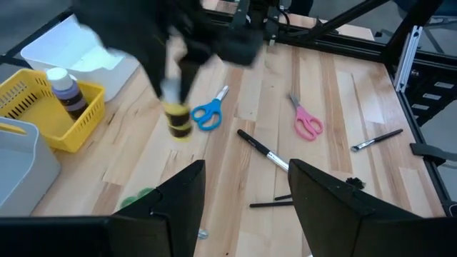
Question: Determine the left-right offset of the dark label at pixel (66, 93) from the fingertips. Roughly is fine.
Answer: Around 25 centimetres to the left.

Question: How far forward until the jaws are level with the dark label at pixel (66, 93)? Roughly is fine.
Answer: About 24 centimetres, forward only.

